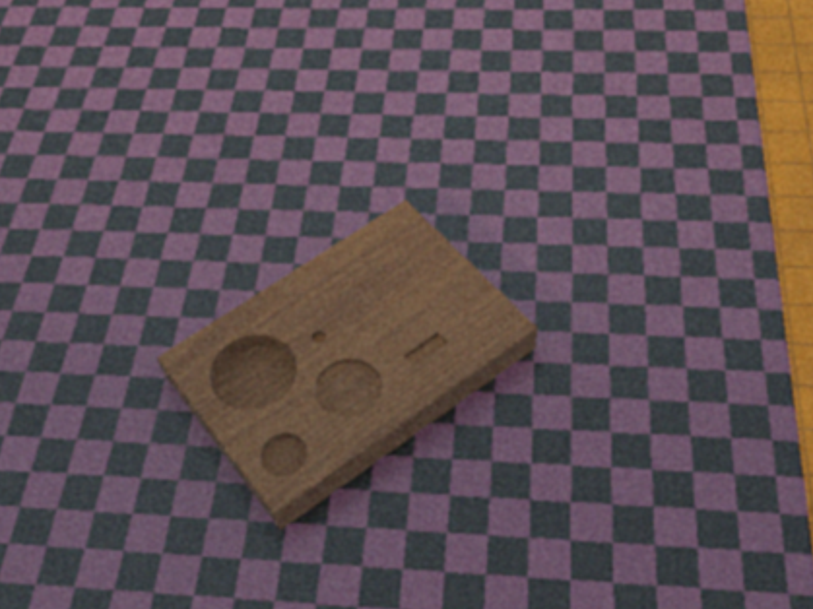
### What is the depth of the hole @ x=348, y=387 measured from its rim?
roughly 0.004 metres

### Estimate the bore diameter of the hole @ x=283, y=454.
roughly 0.019 metres

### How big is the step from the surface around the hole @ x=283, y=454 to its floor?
roughly 0.005 metres

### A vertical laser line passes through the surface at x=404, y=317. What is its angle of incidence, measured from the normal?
roughly 0°

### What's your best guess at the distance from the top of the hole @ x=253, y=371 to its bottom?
roughly 0.010 metres

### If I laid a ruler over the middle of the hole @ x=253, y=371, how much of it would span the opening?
roughly 0.037 metres

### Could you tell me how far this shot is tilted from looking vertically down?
roughly 35°

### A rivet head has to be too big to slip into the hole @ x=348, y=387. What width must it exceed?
roughly 0.028 metres

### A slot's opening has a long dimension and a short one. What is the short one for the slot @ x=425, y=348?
roughly 0.007 metres

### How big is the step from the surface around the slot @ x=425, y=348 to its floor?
roughly 0.003 metres

